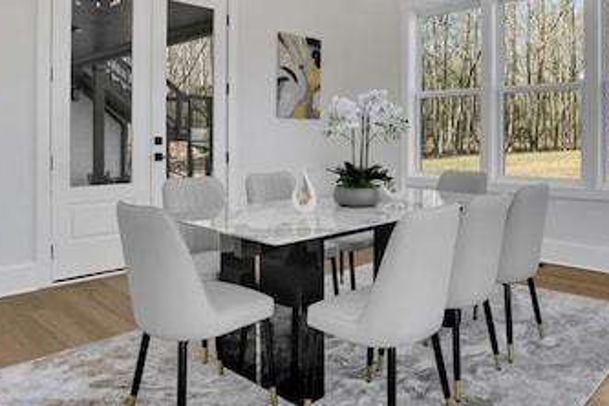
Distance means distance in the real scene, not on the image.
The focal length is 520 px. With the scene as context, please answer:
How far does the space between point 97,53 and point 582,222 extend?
13.6ft

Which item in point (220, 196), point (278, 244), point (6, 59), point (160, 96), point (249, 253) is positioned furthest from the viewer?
point (160, 96)

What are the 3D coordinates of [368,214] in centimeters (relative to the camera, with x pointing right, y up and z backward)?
(32, -5, -248)

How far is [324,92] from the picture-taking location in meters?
5.73

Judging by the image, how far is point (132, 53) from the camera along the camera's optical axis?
14.4ft

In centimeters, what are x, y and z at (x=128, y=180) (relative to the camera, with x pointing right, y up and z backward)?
(-139, 21, -448)

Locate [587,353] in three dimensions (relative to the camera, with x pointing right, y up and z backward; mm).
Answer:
(1441, -763, -2544)

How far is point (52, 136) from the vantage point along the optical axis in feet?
13.4

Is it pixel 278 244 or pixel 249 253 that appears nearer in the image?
pixel 278 244

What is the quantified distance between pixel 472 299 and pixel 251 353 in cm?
104

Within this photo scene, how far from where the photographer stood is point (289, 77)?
17.7 ft

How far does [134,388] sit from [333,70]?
4271 mm

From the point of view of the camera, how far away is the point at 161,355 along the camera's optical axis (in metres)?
2.83

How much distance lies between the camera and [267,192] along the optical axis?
11.3 ft

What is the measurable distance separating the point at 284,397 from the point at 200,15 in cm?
358

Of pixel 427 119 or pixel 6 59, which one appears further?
pixel 427 119

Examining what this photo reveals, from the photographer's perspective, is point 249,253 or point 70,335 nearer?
point 249,253

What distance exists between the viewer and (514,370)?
7.98ft

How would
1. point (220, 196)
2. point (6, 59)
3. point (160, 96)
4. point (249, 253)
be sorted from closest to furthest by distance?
1. point (249, 253)
2. point (220, 196)
3. point (6, 59)
4. point (160, 96)

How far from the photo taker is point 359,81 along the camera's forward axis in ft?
18.8

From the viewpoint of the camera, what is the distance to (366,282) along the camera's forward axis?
12.8 ft

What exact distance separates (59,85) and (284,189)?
1.91m

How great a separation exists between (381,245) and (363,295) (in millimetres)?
620
